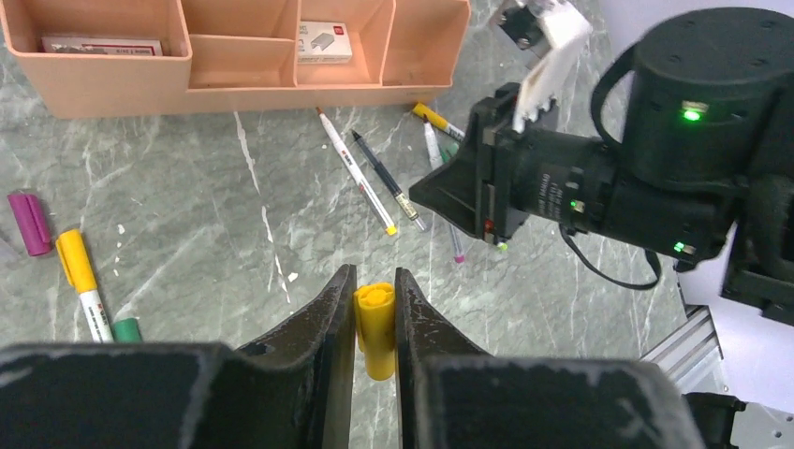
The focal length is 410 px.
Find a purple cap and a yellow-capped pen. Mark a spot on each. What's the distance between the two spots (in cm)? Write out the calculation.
Purple cap: at (25, 206), depth ~ 25.4 cm
Yellow-capped pen: at (70, 245), depth ~ 26.1 cm
Offset across the image ~ 3.4 cm
Depth offset = 26.1 - 25.4 = 0.7 cm
Distance = sqrt(offset across the image**2 + depth offset**2) = sqrt(3.4**2 + 0.7**2) = 3.5 cm
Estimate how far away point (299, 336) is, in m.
0.08
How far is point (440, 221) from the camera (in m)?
0.42
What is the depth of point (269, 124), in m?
0.35
